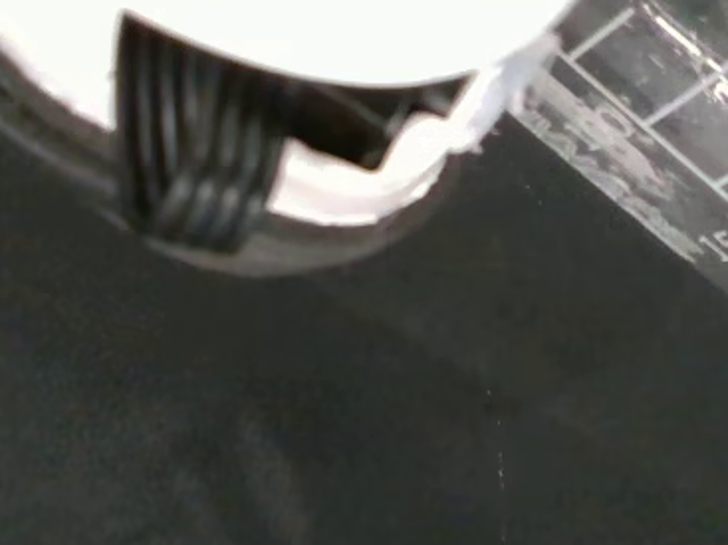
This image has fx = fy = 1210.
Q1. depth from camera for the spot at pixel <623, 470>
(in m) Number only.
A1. 0.302

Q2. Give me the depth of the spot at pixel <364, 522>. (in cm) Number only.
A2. 28.0

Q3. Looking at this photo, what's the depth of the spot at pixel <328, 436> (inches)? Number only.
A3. 10.9

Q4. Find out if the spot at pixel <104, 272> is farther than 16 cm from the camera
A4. Yes.

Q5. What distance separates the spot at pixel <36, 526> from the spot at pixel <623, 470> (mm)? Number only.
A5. 141

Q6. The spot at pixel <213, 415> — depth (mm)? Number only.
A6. 268

